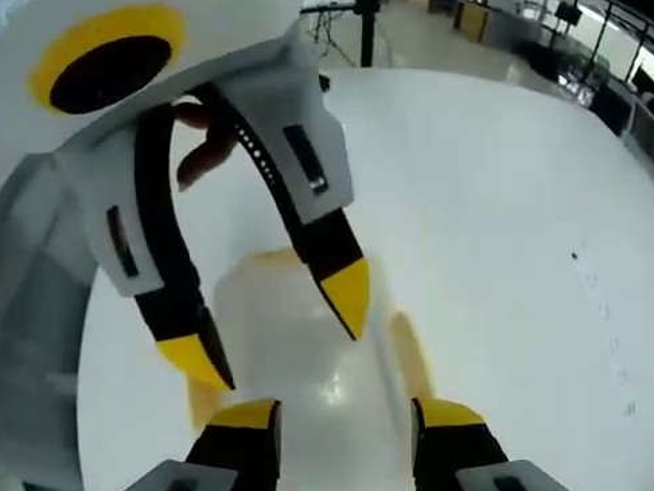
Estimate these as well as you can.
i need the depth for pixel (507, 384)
about 7.3 inches
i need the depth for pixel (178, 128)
about 16.8 inches
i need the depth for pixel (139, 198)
about 3.3 inches
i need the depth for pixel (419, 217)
about 11.3 inches
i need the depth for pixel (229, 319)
about 9.2 inches
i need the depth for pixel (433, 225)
about 11.0 inches
